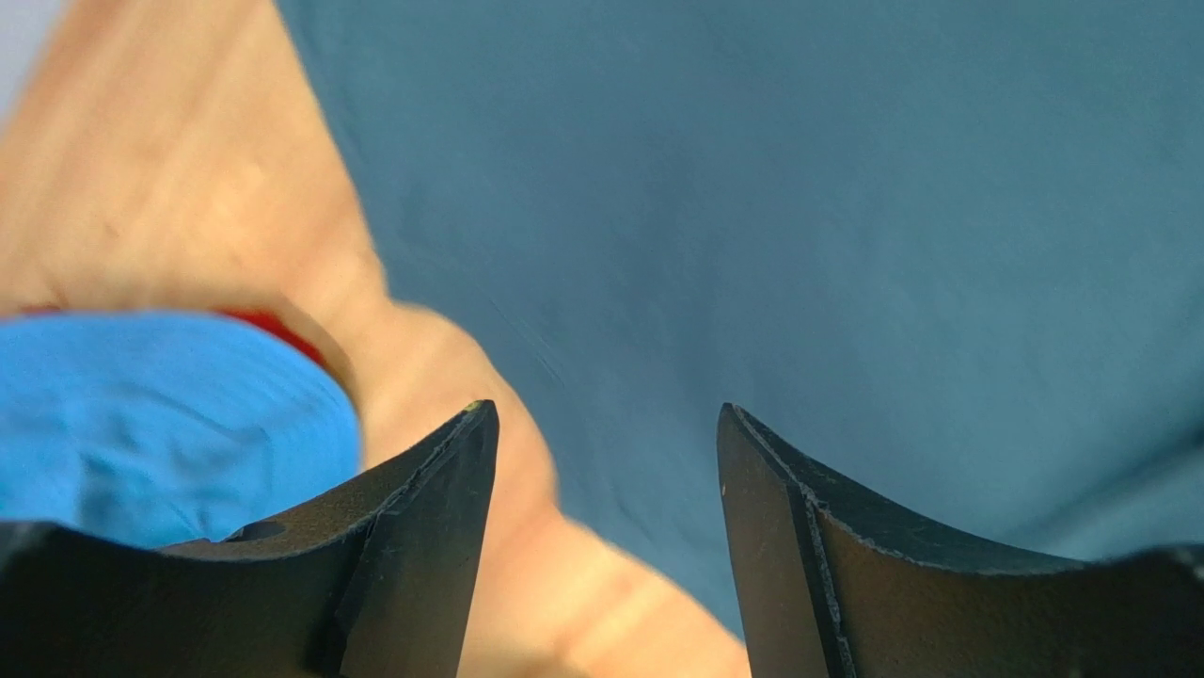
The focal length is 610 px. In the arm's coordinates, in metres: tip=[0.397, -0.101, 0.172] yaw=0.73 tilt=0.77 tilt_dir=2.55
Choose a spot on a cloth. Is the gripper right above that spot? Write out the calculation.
Cloth: pixel (182, 425)
Spot straight below the gripper: (684, 343)
Error right in the picture ≈ -0.229 m
Error up in the picture ≈ -0.039 m
Picture right, in the arm's axes = (cos(yaw), sin(yaw)) = (cos(0.73), sin(0.73)) = (0.745, 0.667)
Picture up, in the arm's axes = (-sin(yaw), cos(yaw)) = (-0.667, 0.745)
Move = error right · picture right + error up · picture up = -0.229 · (0.745, 0.667) + (-0.039) · (-0.667, 0.745) = (-0.145, -0.182) m
Goal = tip + move = (0.397, -0.101) + (-0.145, -0.182) = (0.252, -0.283) m
Length of the move = √((-0.145)² + (-0.182)²) = 0.233 m
Lined up (within 0.02 m)? 0.233 ≥ 0.02, so no
